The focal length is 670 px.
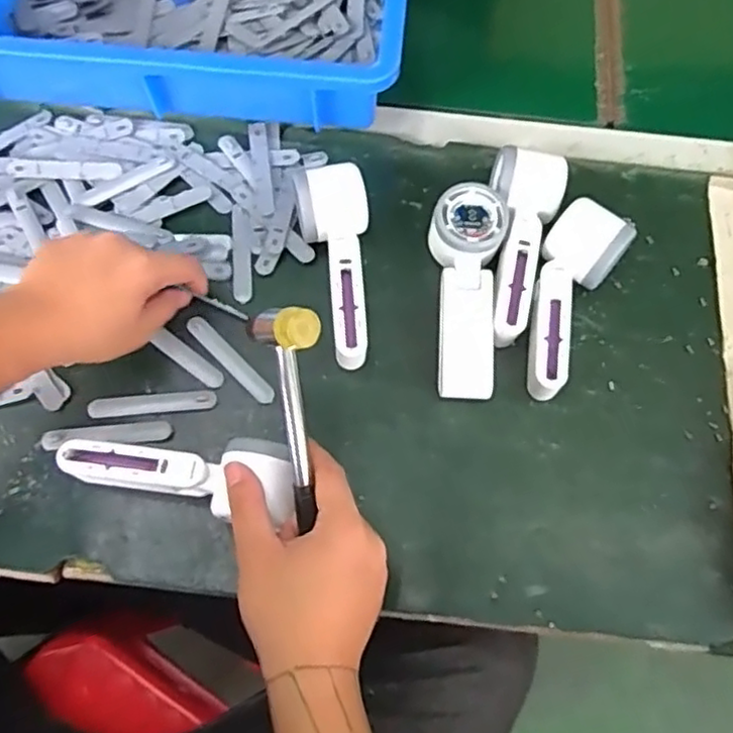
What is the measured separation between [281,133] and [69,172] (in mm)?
191

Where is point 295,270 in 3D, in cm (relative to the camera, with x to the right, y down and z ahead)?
(-6.1, -8.2, 56.7)

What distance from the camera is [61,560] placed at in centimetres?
47.8

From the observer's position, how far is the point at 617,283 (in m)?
0.569

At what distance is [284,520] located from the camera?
0.441 meters

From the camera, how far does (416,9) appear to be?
32.62 inches

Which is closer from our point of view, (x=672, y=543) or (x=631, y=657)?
(x=672, y=543)

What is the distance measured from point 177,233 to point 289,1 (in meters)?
0.250

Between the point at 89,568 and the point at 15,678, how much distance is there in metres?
0.142

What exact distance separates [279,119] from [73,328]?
0.279 m

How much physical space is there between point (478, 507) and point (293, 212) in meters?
0.294

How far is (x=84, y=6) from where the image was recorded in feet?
2.038

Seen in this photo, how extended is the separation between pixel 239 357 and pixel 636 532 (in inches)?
13.07

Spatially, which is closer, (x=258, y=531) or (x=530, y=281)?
(x=258, y=531)

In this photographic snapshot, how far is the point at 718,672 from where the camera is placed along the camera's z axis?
1.207 m

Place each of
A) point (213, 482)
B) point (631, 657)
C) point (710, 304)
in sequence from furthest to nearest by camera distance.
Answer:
point (631, 657) → point (710, 304) → point (213, 482)

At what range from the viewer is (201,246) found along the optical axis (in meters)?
0.567

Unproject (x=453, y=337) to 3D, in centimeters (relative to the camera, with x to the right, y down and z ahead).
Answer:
(6.9, -2.3, 52.9)

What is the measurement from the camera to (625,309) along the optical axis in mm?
561

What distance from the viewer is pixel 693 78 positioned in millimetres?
854

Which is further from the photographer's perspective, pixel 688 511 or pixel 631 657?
pixel 631 657

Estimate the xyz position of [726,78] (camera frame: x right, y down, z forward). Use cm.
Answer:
(45.7, -36.6, 84.5)

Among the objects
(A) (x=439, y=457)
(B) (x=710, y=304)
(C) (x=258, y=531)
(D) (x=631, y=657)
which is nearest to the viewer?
(C) (x=258, y=531)
